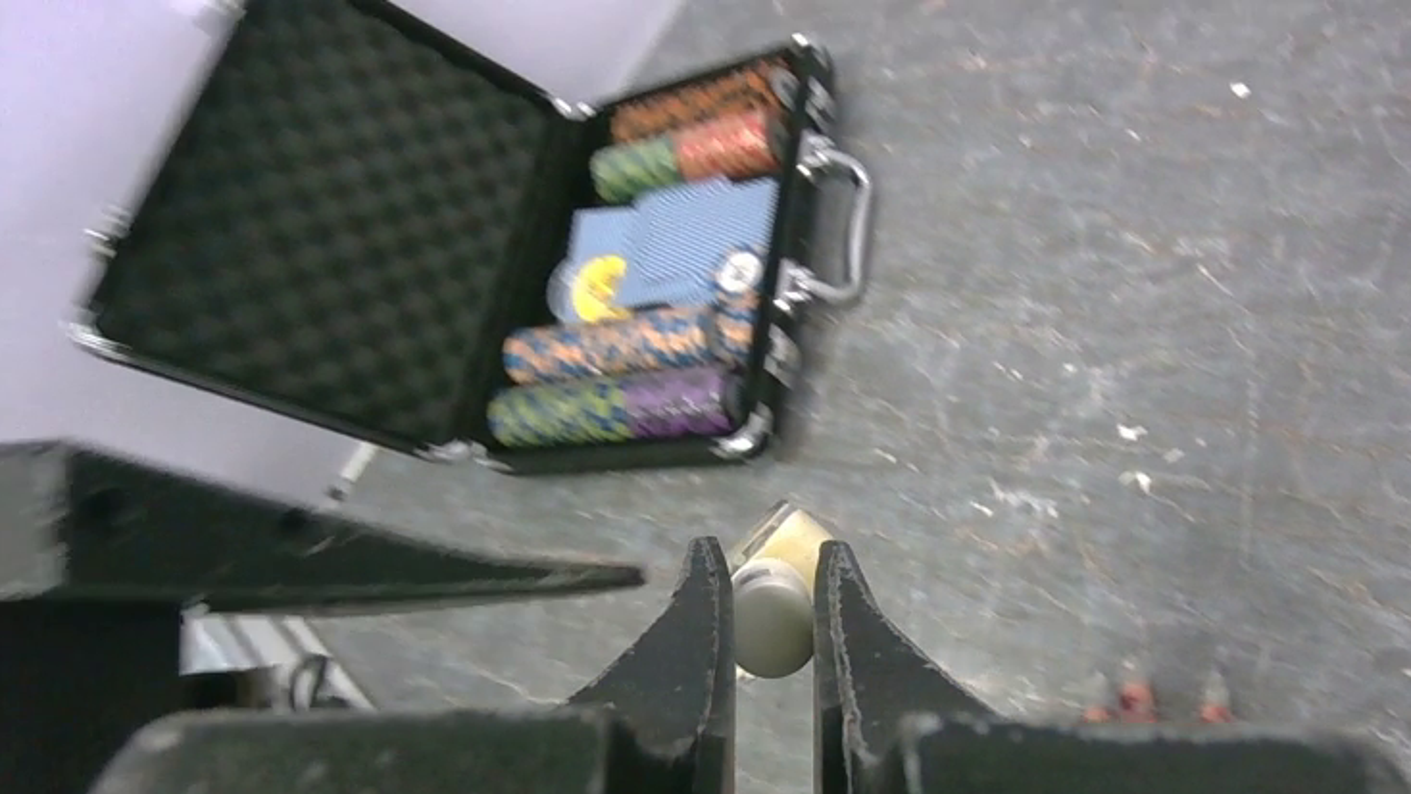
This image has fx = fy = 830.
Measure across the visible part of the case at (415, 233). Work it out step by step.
Physical size ≈ 41.0 cm
Edges: (134, 209), (862, 273)
Size in pixels = sqrt((862 - 134)^2 + (273 - 209)^2) = 731 px
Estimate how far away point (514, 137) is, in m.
0.62
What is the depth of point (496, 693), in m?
0.49
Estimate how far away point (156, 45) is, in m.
0.51
